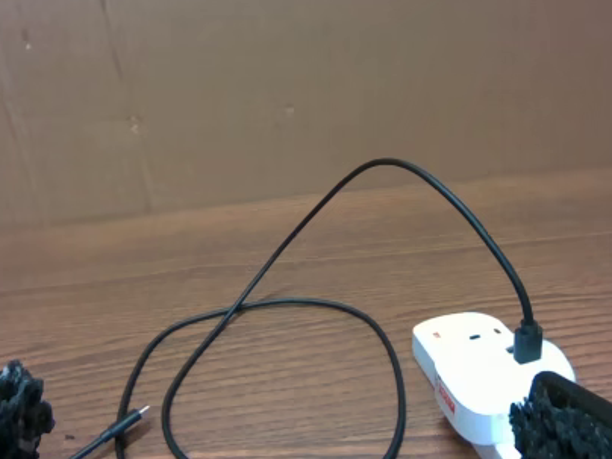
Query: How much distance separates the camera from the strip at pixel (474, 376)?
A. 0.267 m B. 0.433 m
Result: A
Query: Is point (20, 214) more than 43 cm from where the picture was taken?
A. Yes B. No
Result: A
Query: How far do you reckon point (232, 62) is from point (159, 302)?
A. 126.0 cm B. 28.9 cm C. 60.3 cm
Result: B
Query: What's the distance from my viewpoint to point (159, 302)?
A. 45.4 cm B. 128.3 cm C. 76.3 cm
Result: A
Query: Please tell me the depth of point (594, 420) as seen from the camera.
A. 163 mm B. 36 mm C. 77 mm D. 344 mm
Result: C
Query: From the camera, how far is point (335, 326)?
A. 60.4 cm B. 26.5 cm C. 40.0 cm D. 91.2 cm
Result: C
